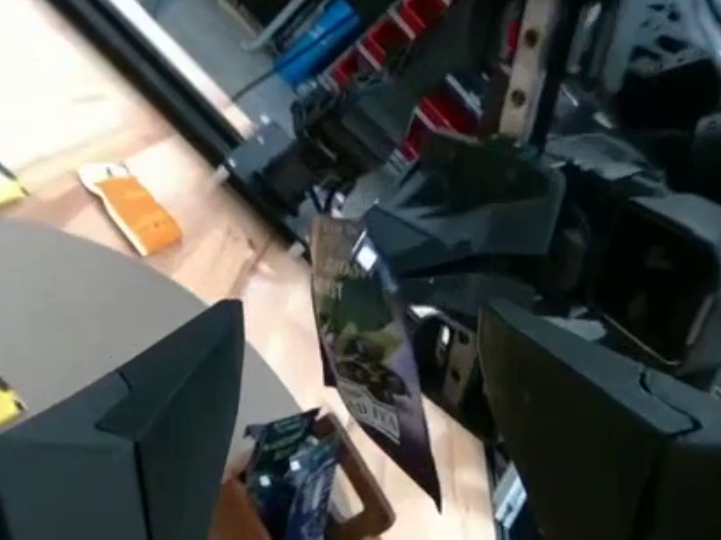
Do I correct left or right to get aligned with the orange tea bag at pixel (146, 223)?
left
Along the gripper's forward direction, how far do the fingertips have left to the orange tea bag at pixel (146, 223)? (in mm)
306 mm
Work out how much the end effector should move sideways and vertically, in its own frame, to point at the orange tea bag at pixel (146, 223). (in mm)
left 137 mm, down 86 mm
